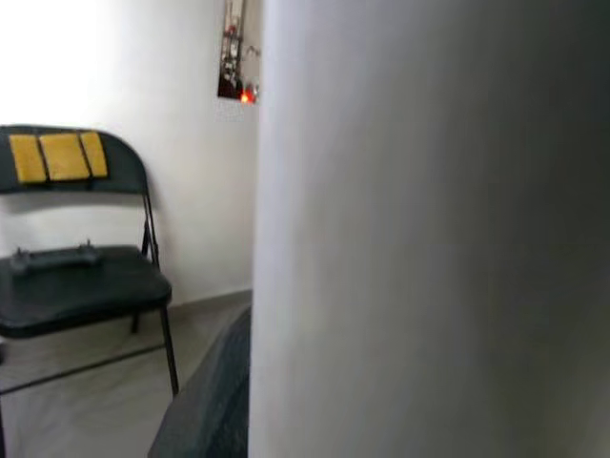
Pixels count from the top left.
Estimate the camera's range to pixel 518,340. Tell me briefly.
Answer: It's 45 mm away.
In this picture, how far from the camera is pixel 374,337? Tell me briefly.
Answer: Estimated at 46 mm.
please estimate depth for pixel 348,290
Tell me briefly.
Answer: I'd estimate 46 mm.
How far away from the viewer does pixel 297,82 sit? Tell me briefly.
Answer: About 39 mm from the camera.
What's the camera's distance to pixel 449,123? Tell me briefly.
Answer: The depth is 38 mm.
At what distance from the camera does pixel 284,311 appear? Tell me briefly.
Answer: 49 mm from the camera.
